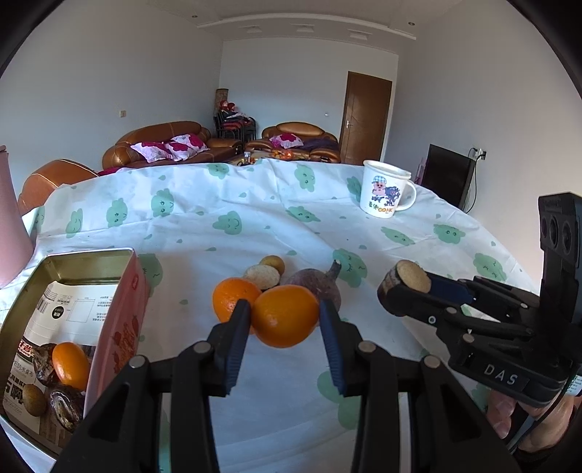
Does the spot at x=93, y=232 or the spot at x=220, y=425 sit farther from the camera?
A: the spot at x=220, y=425 B: the spot at x=93, y=232

B

Does the spot at x=357, y=151 or the spot at x=230, y=385 sit farther from the camera?
A: the spot at x=357, y=151 B: the spot at x=230, y=385

A

Does the spot at x=232, y=119 or the spot at x=287, y=154 sit farther from the camera?
A: the spot at x=287, y=154 B: the spot at x=232, y=119

B

